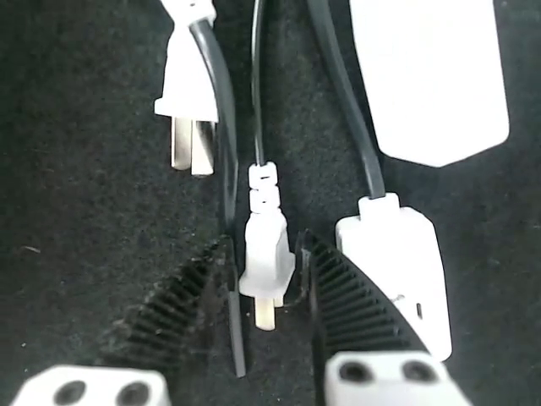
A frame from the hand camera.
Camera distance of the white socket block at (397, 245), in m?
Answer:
0.117 meters
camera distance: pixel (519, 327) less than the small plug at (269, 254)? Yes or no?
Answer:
No
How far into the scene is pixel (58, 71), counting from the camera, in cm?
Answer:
11.2 centimeters
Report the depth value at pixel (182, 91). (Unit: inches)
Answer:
4.0 inches
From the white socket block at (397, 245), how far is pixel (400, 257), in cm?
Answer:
0.4 centimeters
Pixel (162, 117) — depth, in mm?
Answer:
117 millimeters
